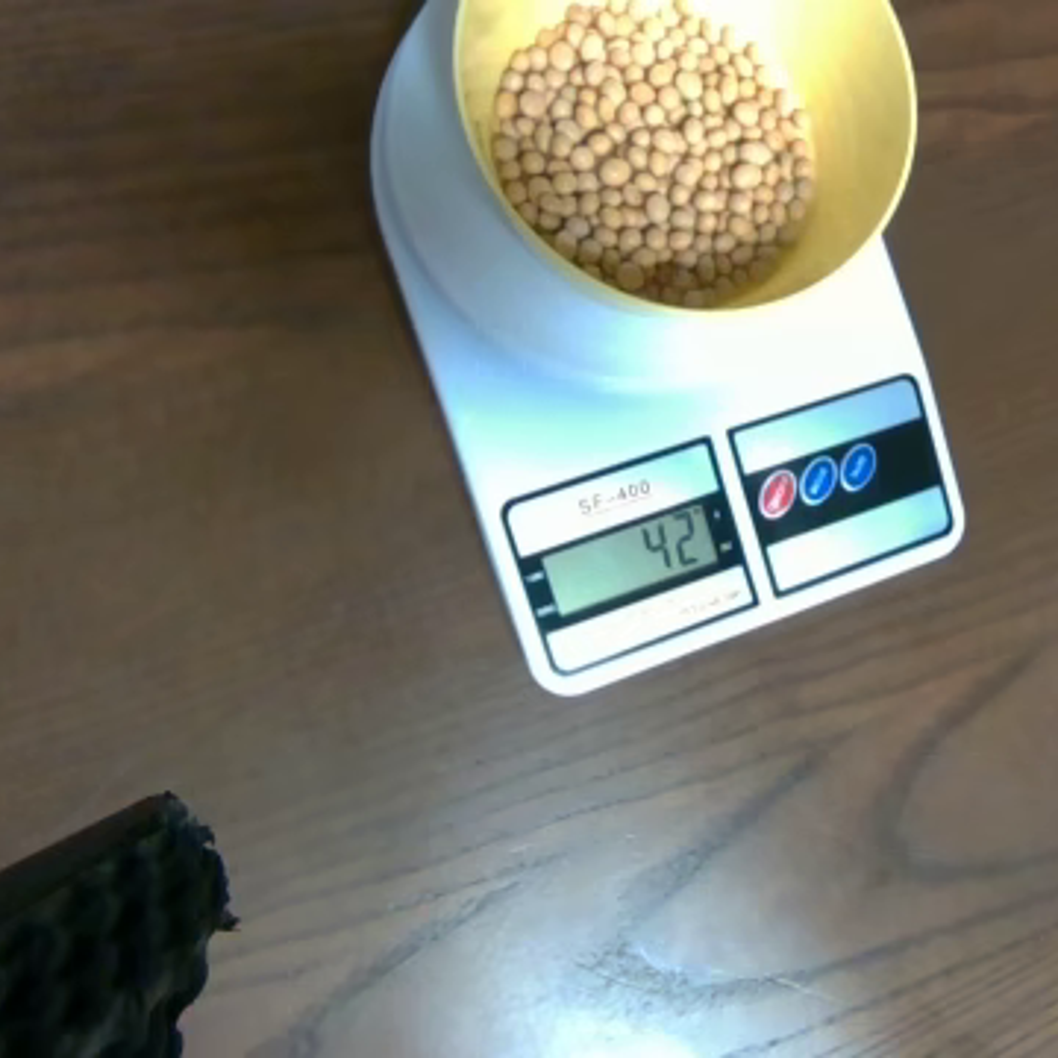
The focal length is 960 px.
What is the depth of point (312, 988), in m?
0.278
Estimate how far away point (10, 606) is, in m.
0.267
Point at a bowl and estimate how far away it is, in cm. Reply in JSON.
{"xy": [850, 130], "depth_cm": 27.0}
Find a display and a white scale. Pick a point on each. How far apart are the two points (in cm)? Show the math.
Display: pixel (659, 548), depth ≈ 29.1 cm
White scale: pixel (706, 459), depth ≈ 29.4 cm
Difference in the image plane ≈ 3.1 cm
Depth difference = 29.4 - 29.1 = 0.3 cm
Total distance = sqrt(difference in the image plane^2 + depth difference^2) = sqrt(3.1^2 + 0.3^2) = 3.1 cm
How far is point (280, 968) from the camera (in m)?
0.276
